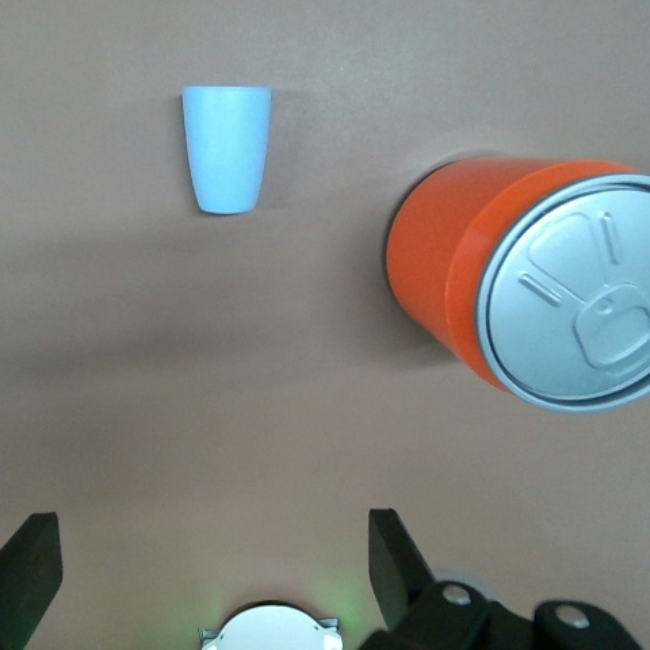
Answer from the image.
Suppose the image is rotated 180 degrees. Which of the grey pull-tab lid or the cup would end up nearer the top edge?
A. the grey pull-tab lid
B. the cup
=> A. the grey pull-tab lid
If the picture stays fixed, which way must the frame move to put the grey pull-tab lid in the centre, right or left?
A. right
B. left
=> A. right
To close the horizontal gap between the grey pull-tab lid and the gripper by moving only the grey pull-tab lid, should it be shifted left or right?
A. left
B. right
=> A. left
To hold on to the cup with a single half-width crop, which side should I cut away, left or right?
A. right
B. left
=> A. right
